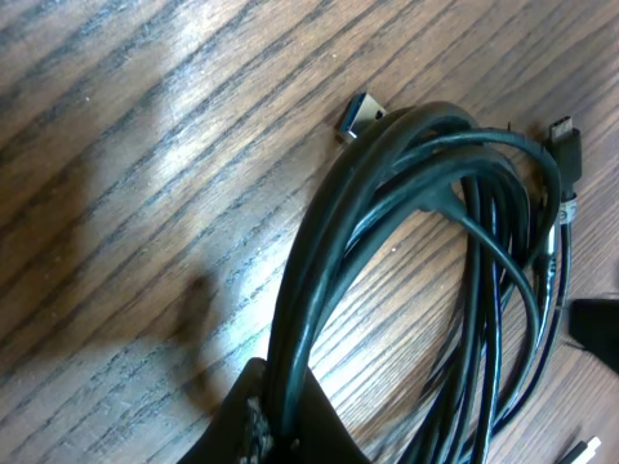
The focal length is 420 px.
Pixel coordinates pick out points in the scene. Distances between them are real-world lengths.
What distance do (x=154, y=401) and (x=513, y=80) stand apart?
0.142m

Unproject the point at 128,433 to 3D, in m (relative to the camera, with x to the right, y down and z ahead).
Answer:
(-0.045, 0.050, 0.100)

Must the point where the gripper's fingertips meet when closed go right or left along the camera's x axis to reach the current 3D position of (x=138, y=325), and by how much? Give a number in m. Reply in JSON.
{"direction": "left", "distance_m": 0.032}

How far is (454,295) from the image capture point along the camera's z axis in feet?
0.511

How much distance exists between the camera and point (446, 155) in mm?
109

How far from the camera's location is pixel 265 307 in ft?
0.363

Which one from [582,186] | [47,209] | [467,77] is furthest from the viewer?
[582,186]

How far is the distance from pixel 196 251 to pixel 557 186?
5.20 inches

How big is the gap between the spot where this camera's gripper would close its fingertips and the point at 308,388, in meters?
0.020

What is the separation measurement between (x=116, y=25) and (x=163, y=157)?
0.025 meters

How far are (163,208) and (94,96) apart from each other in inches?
1.00

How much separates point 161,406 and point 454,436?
11.8 centimetres

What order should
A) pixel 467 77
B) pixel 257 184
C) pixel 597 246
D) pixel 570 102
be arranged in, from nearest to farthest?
pixel 257 184 < pixel 467 77 < pixel 570 102 < pixel 597 246

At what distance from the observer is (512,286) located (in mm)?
169

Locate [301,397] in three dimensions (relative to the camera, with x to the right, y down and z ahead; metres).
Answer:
(-0.002, 0.029, 0.073)

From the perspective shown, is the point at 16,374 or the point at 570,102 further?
the point at 570,102

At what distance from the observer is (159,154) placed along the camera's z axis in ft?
0.276

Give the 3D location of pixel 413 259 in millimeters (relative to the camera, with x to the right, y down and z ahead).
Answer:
(33, 9, 137)

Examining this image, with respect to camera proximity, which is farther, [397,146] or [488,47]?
[488,47]

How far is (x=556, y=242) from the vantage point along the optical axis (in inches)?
6.69

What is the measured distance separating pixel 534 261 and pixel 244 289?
0.124 meters

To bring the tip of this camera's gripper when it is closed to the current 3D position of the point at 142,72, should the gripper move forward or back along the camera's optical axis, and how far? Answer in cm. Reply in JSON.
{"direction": "back", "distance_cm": 1.7}

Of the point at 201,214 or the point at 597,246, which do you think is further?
the point at 597,246

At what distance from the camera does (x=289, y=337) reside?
7.7cm

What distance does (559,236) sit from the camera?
0.173 meters

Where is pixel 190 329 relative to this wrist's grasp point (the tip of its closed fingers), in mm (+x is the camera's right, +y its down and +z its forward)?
(-22, -10, 6)

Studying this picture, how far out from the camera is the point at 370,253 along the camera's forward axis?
0.097 m
